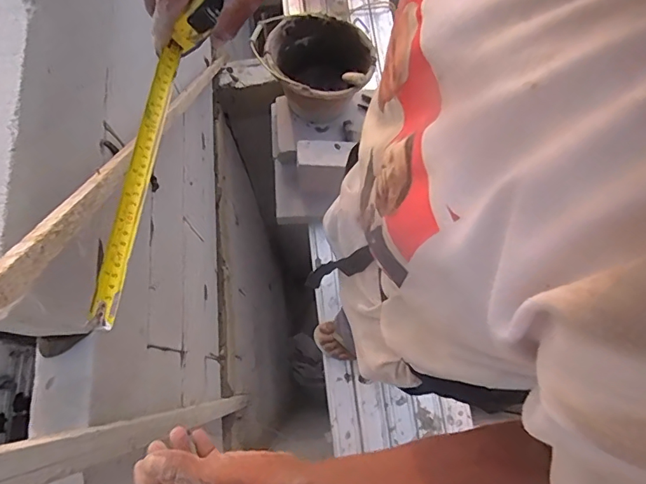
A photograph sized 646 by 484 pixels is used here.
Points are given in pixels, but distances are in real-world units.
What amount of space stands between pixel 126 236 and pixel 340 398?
3.312ft

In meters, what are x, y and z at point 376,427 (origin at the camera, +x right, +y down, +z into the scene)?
(0.141, 0.497, 1.272)

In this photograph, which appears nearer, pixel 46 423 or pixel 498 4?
pixel 498 4

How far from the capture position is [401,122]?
12.24 inches

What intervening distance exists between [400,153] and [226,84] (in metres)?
1.468

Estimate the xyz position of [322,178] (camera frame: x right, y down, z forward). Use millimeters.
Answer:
(-3, -190, 1409)

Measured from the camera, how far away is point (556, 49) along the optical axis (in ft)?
0.548

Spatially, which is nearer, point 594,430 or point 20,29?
point 594,430

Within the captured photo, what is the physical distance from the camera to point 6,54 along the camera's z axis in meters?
0.475

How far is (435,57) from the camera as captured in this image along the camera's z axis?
0.249m

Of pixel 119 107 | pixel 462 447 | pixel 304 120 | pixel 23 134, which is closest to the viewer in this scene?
pixel 462 447

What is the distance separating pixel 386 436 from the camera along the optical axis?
4.152 ft

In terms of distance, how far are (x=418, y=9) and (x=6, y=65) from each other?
43.2 centimetres

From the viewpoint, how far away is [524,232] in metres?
0.179

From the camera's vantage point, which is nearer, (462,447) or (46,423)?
(462,447)

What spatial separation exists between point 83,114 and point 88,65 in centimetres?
7.8

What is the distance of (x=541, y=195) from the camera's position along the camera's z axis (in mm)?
167

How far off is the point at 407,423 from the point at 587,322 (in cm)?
123.7

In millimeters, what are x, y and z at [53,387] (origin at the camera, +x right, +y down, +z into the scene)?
(-333, 179, 575)

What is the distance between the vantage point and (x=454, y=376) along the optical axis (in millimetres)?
400

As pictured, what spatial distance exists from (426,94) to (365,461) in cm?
29.8

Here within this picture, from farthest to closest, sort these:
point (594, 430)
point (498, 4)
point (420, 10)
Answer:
1. point (420, 10)
2. point (498, 4)
3. point (594, 430)

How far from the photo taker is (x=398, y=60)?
29.3 centimetres
